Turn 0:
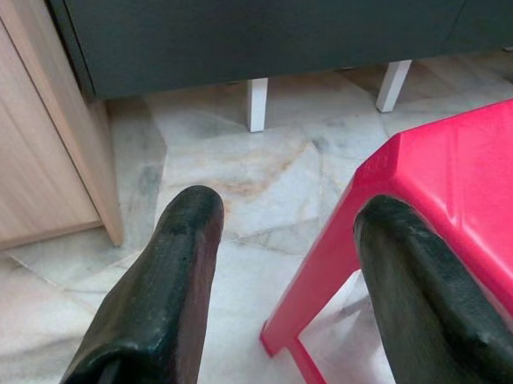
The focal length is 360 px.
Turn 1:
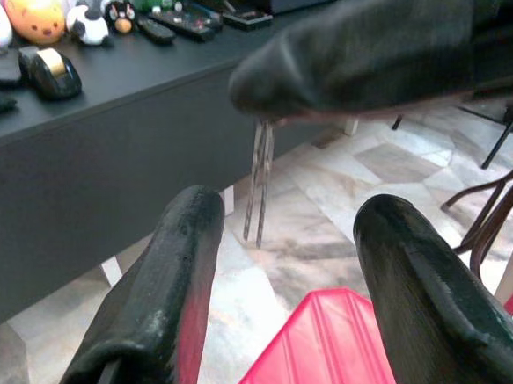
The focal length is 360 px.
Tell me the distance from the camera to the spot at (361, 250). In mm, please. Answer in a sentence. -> That's 104 millimeters.
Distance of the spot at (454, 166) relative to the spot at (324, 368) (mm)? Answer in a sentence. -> It's about 1358 millimeters.
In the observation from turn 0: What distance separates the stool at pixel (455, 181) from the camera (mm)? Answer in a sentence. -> The depth is 250 millimeters.
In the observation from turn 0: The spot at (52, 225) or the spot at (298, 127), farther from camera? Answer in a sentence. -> The spot at (298, 127) is the farther one.
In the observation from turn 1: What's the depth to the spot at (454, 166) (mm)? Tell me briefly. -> Depth: 1494 millimeters.
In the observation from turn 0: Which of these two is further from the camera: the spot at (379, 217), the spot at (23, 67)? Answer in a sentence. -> I think the spot at (23, 67).
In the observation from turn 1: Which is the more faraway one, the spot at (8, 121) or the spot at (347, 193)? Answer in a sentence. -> That's the spot at (347, 193).
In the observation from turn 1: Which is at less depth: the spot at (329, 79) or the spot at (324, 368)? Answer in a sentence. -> I'd say the spot at (329, 79).
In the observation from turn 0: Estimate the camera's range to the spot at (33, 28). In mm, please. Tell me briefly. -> About 434 millimeters.
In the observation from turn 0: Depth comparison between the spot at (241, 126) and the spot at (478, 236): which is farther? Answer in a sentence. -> That would be the spot at (241, 126).
